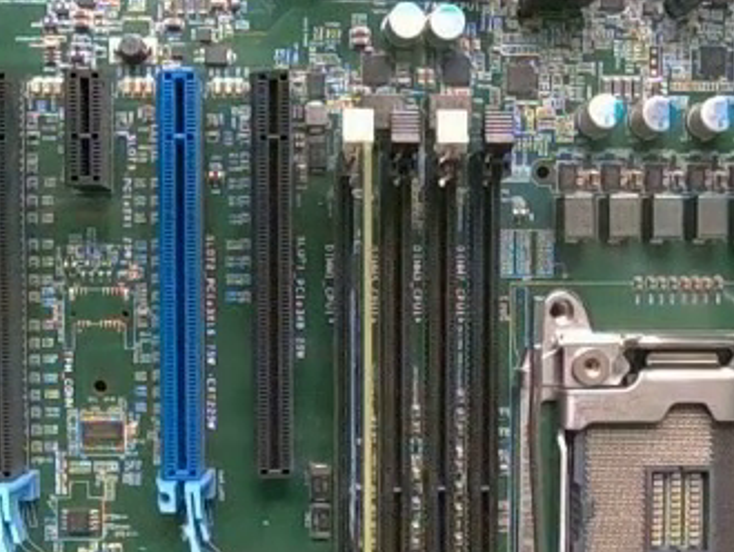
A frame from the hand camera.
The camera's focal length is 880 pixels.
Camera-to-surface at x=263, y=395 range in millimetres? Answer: about 200 mm
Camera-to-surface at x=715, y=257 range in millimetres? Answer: about 214 mm
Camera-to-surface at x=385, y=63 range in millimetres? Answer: about 207 mm
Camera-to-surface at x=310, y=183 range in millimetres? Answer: about 205 mm
